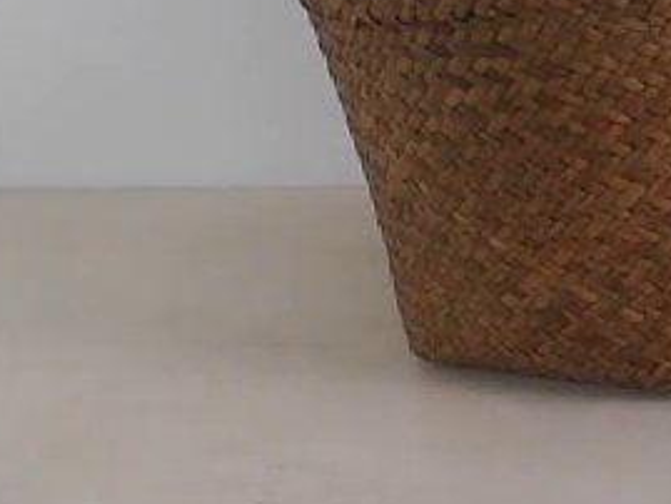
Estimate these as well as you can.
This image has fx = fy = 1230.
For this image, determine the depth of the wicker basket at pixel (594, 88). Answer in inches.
17.3 in
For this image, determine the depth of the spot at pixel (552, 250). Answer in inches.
19.2 in
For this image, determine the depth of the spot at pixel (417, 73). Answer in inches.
18.5 in
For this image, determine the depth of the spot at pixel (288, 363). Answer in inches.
24.3 in
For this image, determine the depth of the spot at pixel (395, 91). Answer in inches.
19.0 in
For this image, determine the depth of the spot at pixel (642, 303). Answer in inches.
19.2 in
